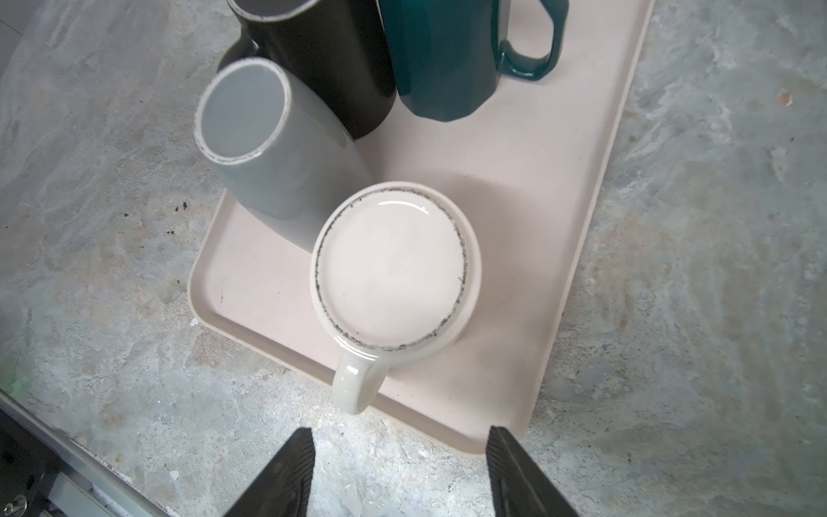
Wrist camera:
If the dark teal mug at [452, 51] had been mistakenly moved to exactly where the black mug at [323, 38] is, which way would it need to go back in the image, right or left? Return JSON. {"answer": "right"}
To slide the dark teal mug at [452, 51] toward the black mug at [323, 38], which way should I push it, left or right, from the camera's view? Return JSON. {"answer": "left"}
